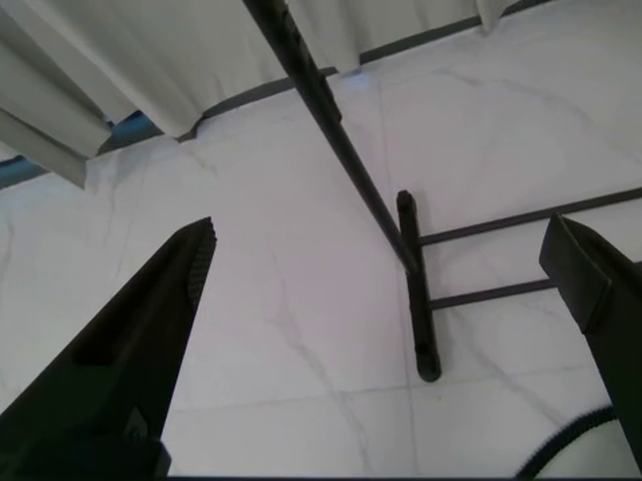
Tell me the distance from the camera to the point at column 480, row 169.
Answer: Around 0.935 metres.
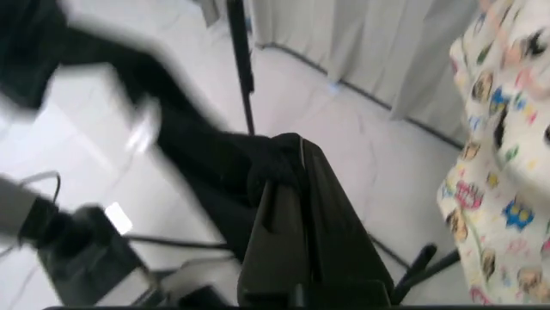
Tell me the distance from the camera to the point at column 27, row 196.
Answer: Around 0.476 metres.
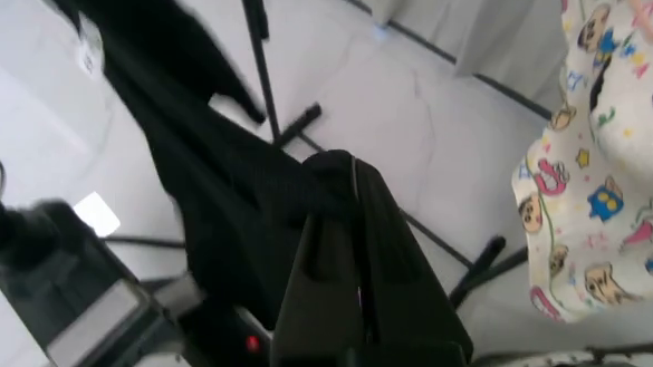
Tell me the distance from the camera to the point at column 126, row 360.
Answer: Around 0.508 metres.
